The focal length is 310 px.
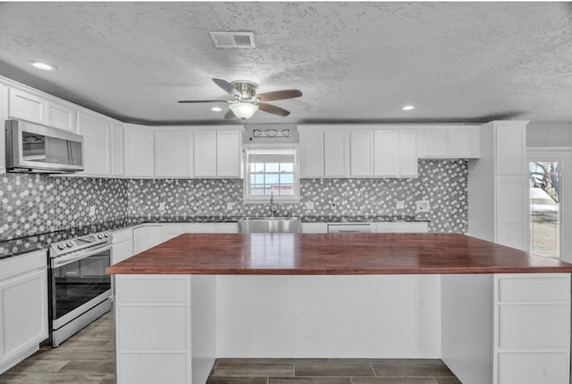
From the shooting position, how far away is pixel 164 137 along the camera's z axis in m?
4.51

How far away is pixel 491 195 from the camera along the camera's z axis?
4238 mm

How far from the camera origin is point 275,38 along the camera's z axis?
6.61ft

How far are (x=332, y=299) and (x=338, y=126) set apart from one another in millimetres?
2826

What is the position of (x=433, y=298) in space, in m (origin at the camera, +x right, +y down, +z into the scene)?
(1.09, 0.78, 2.26)

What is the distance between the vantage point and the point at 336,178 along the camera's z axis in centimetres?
471

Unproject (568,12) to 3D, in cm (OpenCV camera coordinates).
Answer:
(160, -101, 174)

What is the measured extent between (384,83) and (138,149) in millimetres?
3406

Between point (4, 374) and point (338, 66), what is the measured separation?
343 cm

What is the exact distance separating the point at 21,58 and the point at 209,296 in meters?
2.24

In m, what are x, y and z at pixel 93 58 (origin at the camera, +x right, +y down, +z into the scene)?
(-1.45, -1.00, 2.32)

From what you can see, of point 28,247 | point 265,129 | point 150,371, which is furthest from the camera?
point 265,129

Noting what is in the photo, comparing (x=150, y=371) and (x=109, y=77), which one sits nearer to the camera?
(x=150, y=371)

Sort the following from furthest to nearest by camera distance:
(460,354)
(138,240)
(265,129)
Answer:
1. (265,129)
2. (138,240)
3. (460,354)

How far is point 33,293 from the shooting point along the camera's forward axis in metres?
2.41

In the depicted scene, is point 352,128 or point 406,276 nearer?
point 406,276

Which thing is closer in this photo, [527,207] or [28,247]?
[28,247]

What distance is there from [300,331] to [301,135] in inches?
113

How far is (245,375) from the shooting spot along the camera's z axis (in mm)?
2158

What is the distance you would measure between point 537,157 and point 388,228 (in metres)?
2.67

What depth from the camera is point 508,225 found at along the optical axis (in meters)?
4.16

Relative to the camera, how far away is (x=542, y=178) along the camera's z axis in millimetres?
4758

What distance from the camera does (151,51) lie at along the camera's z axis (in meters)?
2.21
